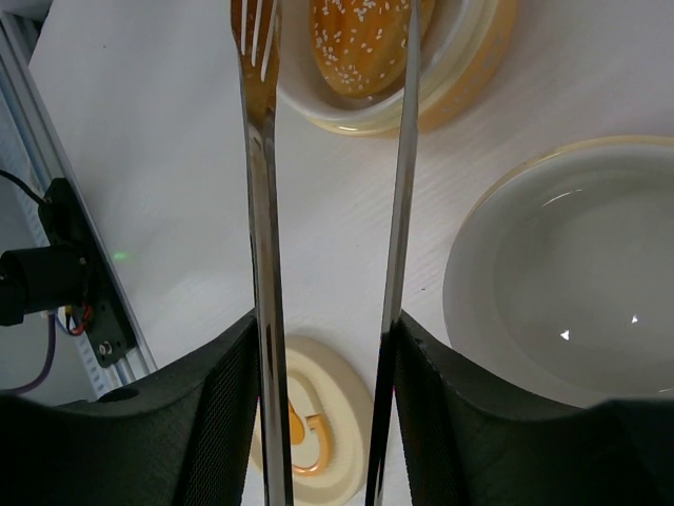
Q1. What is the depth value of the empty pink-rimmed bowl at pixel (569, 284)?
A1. I'd say 6.9 inches.

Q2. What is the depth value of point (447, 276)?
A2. I'd say 6.3 inches.

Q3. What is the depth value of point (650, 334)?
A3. I'd say 6.3 inches.

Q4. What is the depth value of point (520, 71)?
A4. I'd say 7.2 inches.

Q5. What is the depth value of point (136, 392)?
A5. I'd say 2.9 inches.

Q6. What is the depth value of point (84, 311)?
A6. I'd say 16.6 inches.

